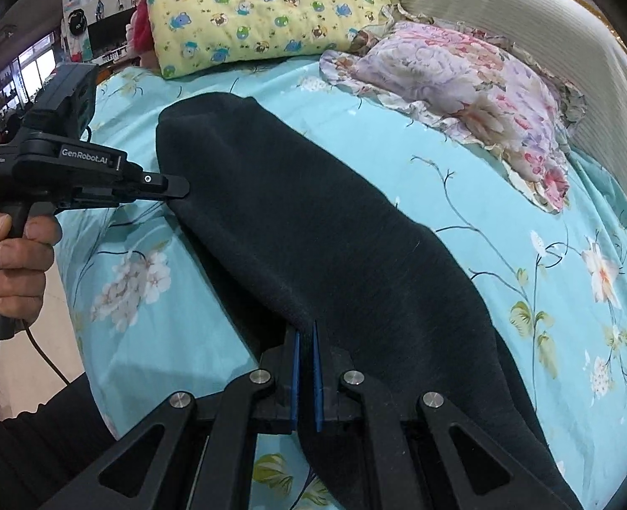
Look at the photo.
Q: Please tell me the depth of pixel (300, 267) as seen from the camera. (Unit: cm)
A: Close to 15.8 cm.
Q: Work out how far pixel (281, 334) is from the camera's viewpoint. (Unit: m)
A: Estimated at 0.145 m.
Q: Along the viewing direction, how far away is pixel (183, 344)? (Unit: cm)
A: Roughly 14.4 cm from the viewpoint.
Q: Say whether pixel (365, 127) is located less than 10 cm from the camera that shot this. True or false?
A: False.
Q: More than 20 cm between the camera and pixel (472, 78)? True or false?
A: True.
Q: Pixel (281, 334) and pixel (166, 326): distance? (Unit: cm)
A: Roughly 8.0 cm.
